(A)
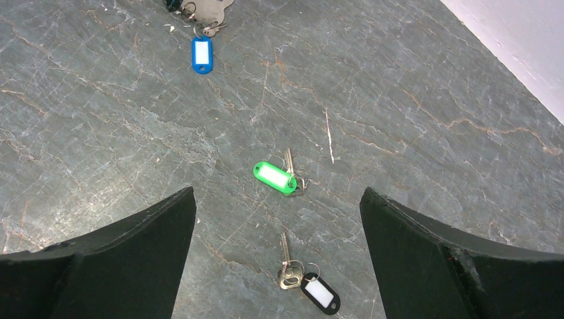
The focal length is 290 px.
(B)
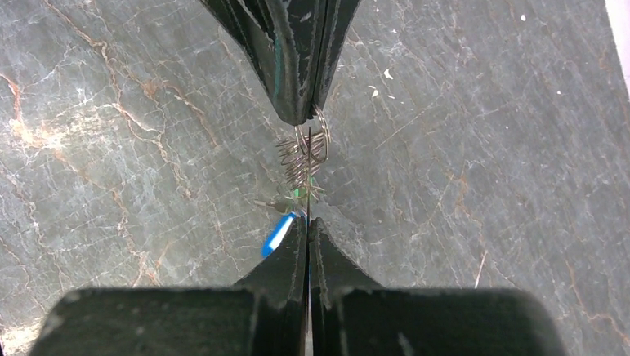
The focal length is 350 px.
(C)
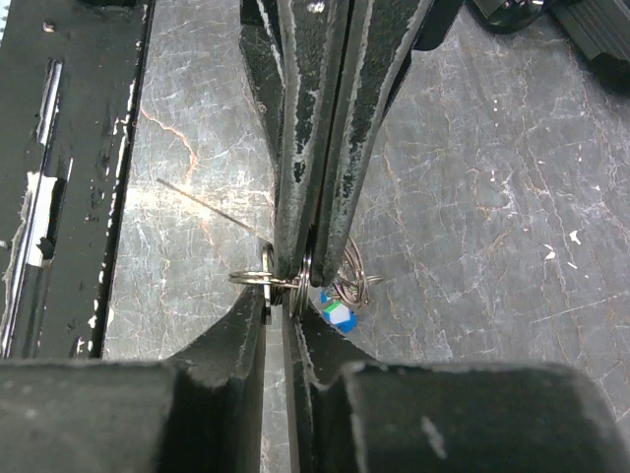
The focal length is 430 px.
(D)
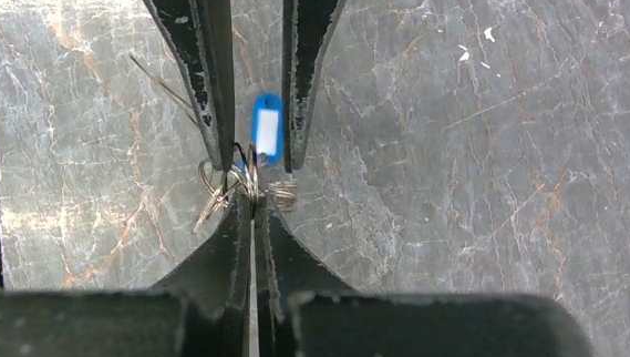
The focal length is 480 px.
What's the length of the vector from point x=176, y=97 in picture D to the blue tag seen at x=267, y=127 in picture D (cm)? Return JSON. {"answer_cm": 6.4}
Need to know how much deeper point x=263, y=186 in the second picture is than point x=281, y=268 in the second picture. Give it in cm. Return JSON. {"answer_cm": 20.8}
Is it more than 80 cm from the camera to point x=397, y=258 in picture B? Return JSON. {"answer": false}
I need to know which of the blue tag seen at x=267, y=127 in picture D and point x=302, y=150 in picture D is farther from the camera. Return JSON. {"answer": "blue tag seen at x=267, y=127 in picture D"}
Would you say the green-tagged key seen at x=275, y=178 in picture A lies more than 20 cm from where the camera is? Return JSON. {"answer": true}
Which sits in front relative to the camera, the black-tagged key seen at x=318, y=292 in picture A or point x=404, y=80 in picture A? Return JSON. {"answer": "black-tagged key seen at x=318, y=292 in picture A"}
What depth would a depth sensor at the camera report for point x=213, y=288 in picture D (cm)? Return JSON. {"answer_cm": 7.8}
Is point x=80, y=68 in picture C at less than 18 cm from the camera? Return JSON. {"answer": false}
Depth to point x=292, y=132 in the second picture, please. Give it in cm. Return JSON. {"answer_cm": 30.9}
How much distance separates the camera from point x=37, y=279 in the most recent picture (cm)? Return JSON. {"answer_cm": 30.5}
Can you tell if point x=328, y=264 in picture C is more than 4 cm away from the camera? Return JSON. {"answer": true}
